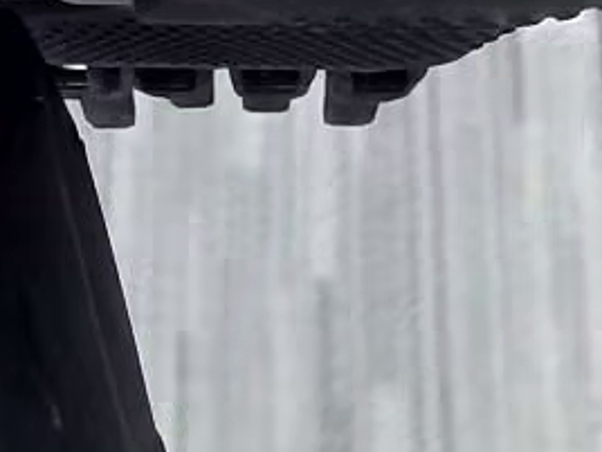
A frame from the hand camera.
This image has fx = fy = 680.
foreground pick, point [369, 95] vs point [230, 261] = Point [369, 95]
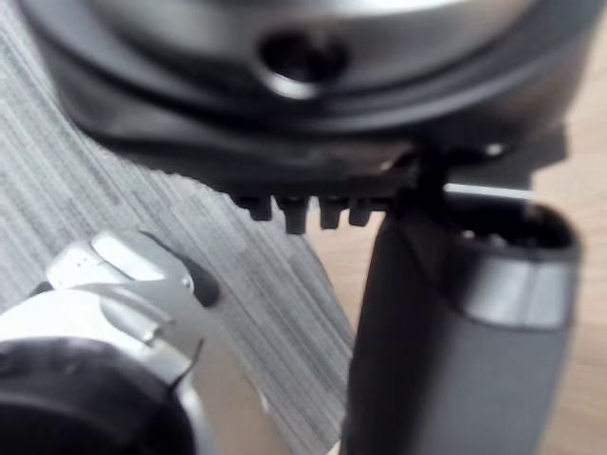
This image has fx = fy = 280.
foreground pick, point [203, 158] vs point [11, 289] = Point [203, 158]
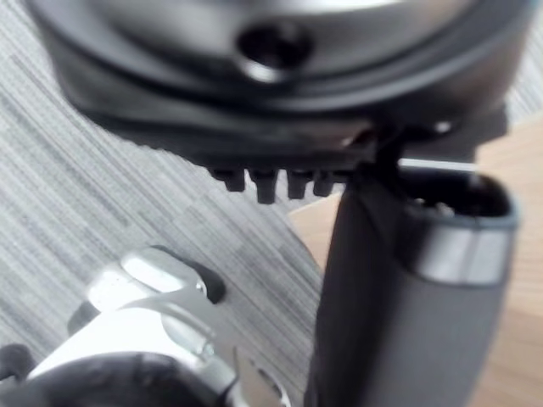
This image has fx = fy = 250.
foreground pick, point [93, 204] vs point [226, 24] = Point [226, 24]
